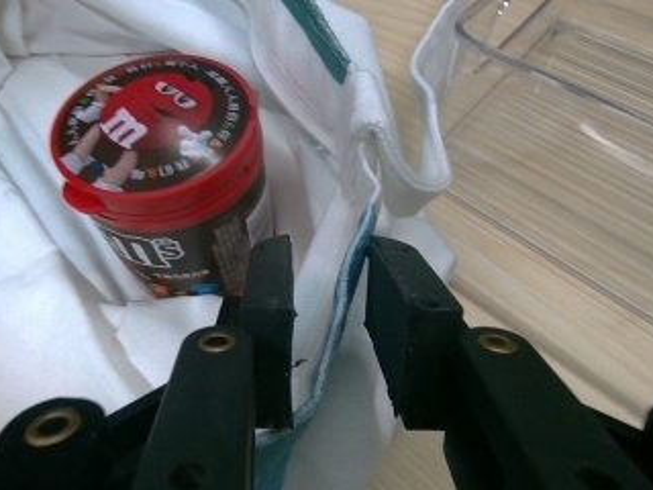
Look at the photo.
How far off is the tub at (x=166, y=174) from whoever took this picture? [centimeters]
Somewhere near 12.0cm.
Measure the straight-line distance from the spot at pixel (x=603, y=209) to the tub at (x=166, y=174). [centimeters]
Close to 19.0cm.
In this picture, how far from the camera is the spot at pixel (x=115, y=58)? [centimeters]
It's 25.8cm away.
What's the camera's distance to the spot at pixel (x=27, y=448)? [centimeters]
5.0cm from the camera.
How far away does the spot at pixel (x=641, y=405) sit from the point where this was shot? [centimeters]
Around 16.8cm.
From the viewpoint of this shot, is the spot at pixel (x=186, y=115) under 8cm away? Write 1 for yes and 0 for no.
0
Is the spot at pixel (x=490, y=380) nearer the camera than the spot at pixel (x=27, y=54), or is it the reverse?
The spot at pixel (x=490, y=380) is closest.
